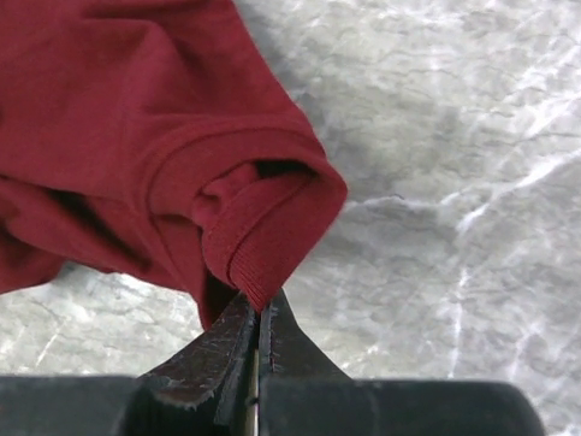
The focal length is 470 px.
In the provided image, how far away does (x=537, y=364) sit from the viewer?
0.259 m

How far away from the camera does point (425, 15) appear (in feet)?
0.857

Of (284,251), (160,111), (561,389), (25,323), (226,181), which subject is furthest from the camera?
(25,323)

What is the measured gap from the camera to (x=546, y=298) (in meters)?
0.257

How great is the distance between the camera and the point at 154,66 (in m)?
0.247

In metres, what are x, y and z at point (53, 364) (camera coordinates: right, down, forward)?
(-0.167, 0.103, 0.323)

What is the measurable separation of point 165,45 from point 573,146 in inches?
8.69

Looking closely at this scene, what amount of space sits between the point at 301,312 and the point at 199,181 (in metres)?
0.137

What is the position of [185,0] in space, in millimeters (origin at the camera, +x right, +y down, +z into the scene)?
(-57, -117, 257)

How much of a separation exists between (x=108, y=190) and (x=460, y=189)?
187mm

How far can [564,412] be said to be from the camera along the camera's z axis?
0.258 m

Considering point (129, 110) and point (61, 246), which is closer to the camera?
point (129, 110)

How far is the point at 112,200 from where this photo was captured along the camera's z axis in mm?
248

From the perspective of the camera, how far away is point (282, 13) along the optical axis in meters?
0.277

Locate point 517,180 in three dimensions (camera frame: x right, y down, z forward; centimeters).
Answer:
(12.2, -2.0, 25.6)

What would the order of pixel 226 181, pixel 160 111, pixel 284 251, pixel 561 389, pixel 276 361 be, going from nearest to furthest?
pixel 276 361 → pixel 284 251 → pixel 226 181 → pixel 160 111 → pixel 561 389

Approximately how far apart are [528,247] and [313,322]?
12.7 cm

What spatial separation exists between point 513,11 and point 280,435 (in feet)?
0.914

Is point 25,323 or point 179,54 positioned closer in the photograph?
point 179,54

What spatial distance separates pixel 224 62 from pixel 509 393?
0.803 feet

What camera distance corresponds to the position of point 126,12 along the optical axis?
0.259 meters

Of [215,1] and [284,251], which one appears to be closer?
[284,251]

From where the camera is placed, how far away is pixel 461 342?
0.267m
